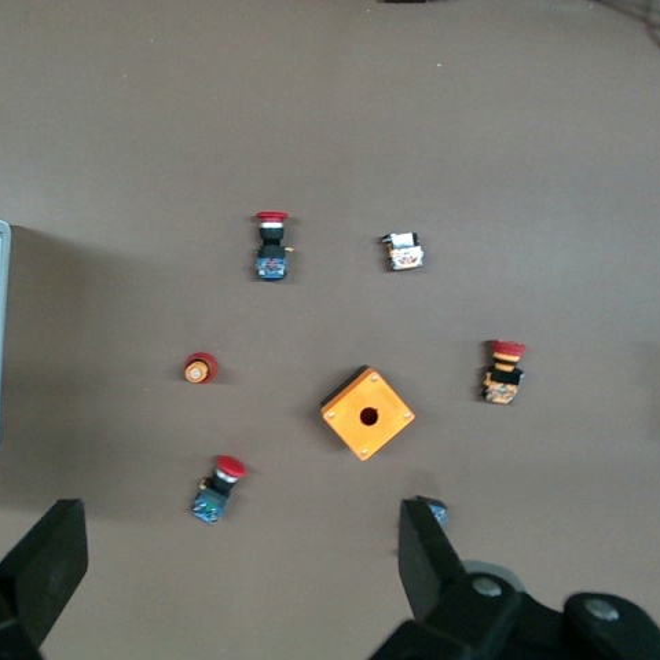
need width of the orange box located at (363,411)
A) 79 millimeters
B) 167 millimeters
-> A
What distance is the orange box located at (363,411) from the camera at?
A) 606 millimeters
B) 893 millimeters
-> A
